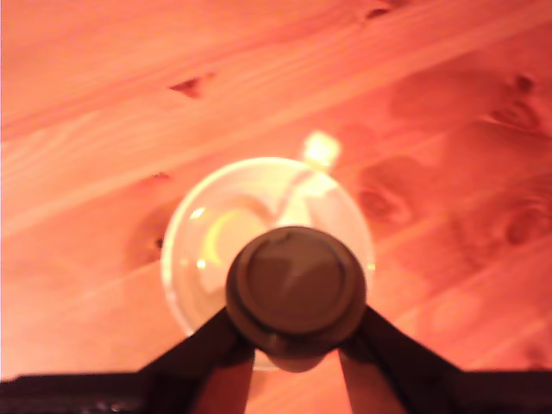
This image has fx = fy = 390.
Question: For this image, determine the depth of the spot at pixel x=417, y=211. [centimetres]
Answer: roughly 25.4 cm

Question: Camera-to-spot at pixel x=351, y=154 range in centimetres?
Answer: roughly 25.2 cm

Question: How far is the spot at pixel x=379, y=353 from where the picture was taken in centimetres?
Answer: roughly 8.3 cm

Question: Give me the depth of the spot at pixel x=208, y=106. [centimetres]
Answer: roughly 23.8 cm

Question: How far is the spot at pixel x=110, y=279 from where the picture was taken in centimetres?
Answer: roughly 21.3 cm

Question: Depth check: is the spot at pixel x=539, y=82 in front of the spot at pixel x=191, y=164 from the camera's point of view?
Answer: no

